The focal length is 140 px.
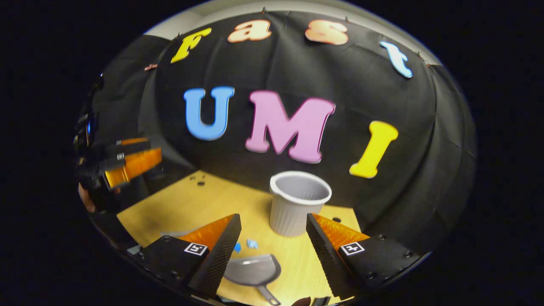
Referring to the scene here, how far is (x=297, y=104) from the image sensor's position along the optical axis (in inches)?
19.17

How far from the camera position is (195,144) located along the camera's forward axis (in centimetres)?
63.9

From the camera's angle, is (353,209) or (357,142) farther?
(353,209)

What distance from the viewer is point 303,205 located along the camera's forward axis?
0.377 meters

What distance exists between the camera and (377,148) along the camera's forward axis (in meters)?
0.478

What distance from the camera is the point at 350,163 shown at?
55.5cm

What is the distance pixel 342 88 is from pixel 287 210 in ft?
1.786

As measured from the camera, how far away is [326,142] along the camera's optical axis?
0.538 metres

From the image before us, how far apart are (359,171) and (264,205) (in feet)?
1.754

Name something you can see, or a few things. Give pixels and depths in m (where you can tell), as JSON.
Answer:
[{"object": "light wood-grain table", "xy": [204, 204], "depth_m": 0.617}, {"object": "grey dustpan", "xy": [255, 270]}]

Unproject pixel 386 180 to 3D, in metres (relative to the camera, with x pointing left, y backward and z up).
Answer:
(-0.610, -0.527, -0.148)

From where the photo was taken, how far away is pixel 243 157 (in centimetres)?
67.2

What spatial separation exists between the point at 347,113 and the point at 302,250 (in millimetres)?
647

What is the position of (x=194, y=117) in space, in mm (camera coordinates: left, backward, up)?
(377, -552, 210)

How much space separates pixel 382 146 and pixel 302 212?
1.561ft

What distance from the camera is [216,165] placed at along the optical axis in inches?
28.42

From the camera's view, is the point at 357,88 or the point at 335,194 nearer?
the point at 357,88
